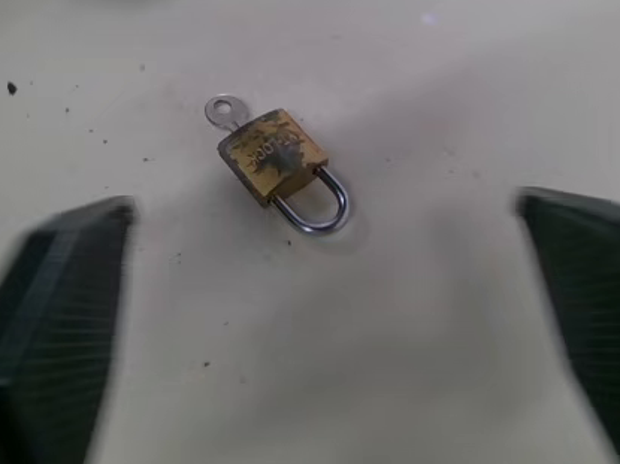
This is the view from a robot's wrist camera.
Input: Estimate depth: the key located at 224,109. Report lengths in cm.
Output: ~18.1 centimetres
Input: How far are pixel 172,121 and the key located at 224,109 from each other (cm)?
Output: ~1.7 centimetres
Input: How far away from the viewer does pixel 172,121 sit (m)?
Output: ~0.177 metres
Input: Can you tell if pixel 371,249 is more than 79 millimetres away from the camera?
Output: Yes
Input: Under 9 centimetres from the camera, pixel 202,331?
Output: No
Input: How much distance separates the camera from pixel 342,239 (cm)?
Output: ~16.3 centimetres
